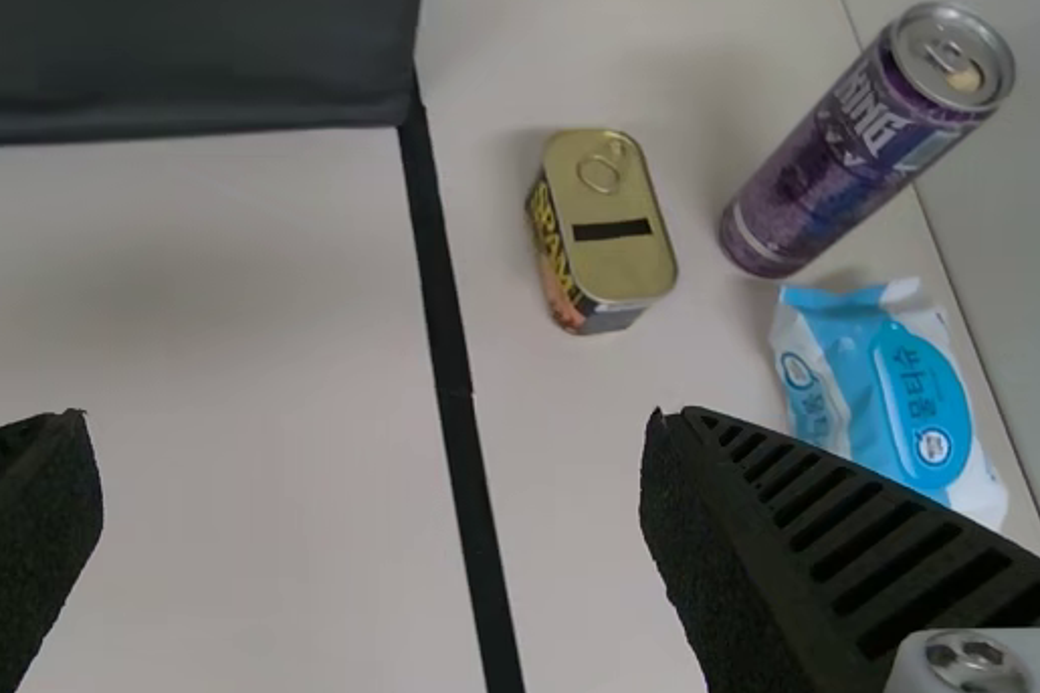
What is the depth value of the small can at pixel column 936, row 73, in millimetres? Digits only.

324

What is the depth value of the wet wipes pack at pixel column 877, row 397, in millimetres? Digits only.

378

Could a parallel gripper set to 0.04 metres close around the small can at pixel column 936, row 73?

no

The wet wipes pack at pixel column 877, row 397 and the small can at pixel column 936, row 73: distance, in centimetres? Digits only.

14.5

